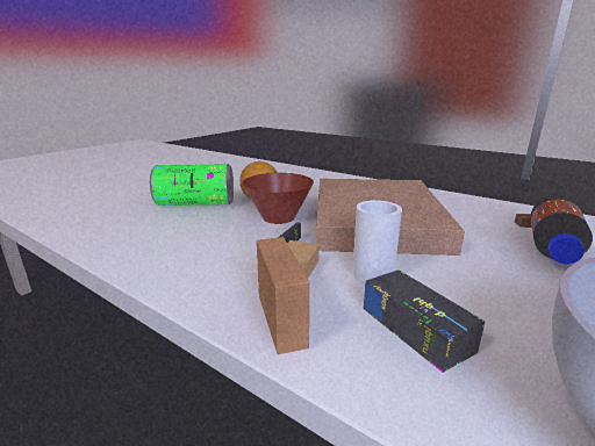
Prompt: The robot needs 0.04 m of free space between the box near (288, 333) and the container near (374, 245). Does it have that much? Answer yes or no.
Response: Yes.

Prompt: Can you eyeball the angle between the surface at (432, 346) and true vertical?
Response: 0 deg.

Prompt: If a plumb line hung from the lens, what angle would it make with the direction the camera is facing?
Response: 68 deg.

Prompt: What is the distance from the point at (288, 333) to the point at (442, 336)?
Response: 0.11 m.

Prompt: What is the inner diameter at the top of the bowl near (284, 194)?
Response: 0.10 m.

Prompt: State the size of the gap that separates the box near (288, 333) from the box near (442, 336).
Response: 0.06 m.

